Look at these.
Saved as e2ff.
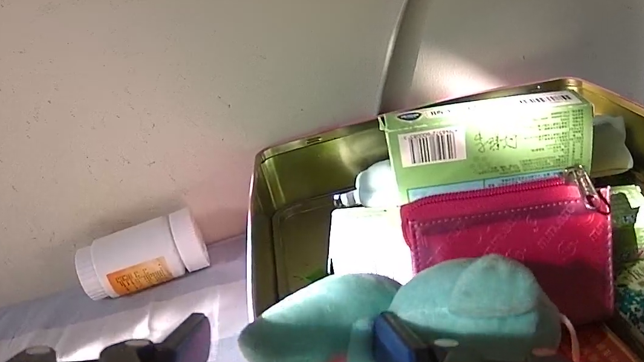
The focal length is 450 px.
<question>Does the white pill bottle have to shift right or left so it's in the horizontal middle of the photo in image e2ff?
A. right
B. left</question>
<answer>A</answer>
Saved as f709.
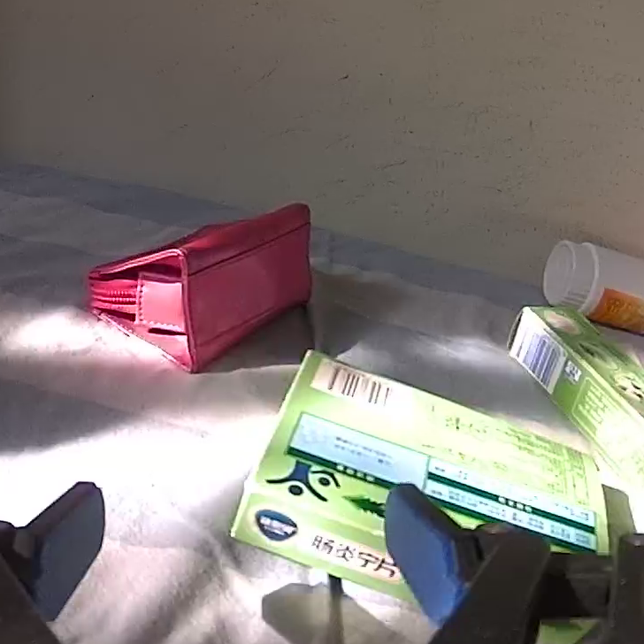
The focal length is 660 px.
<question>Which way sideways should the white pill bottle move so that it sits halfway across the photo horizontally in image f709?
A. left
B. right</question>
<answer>A</answer>
